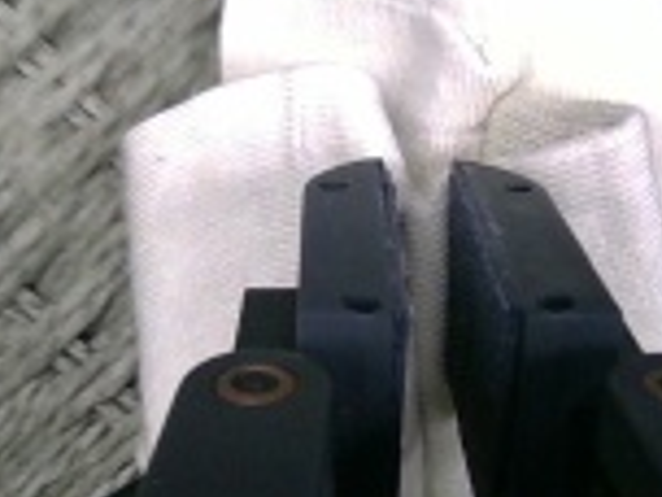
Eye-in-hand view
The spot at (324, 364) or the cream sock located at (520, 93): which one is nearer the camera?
spot at (324, 364)

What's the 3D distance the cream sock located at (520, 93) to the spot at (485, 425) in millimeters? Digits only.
38

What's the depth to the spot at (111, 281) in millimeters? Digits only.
144

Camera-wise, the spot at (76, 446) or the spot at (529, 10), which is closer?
spot at (529, 10)

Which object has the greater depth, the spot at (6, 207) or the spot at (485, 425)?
spot at (6, 207)

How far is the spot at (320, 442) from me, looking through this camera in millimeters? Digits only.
69

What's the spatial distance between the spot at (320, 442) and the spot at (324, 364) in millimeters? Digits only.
14

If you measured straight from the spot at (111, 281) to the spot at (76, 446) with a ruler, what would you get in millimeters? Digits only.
27

